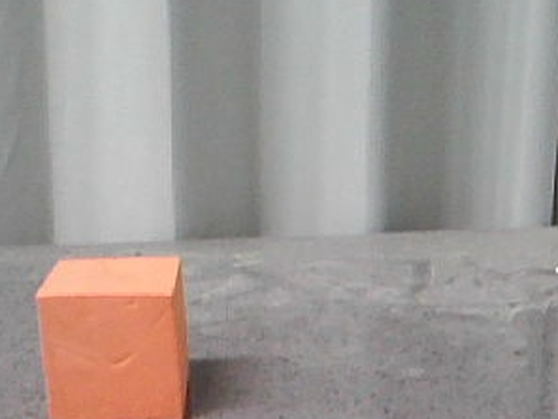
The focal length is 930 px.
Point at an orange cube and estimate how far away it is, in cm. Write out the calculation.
Position in the image: (110, 314)
Opposite edges: (42, 344), (185, 337)
Size in the image = √((185 − 42)² + (344 − 337)²) = 143 px
Real size ≈ 6.2 cm
Depth = focal length × real size ÷ size in the image = 930 × 6.2 ÷ 143 = 40.3 cm
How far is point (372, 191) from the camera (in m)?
0.731
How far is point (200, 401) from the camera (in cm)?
44.2
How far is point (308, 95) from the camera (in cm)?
70.8
